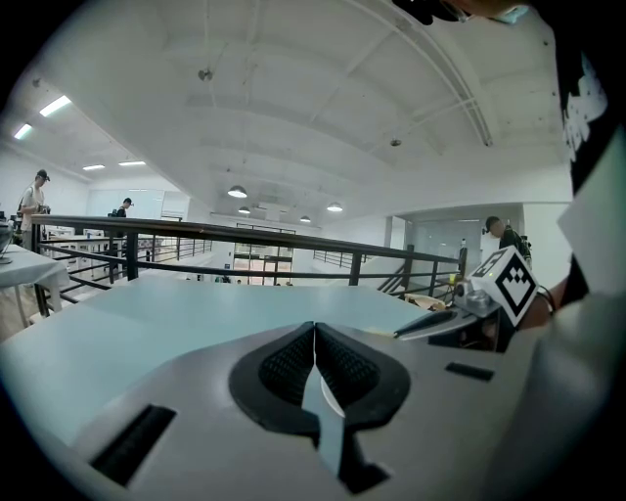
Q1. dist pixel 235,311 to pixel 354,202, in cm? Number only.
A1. 599.4

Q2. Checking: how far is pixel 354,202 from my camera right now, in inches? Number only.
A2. 222.9

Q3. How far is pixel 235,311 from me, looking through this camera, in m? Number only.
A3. 0.402

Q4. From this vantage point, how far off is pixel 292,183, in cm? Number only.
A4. 532.3

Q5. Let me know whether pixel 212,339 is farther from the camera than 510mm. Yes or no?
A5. No.

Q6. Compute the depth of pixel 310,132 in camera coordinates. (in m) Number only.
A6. 3.053

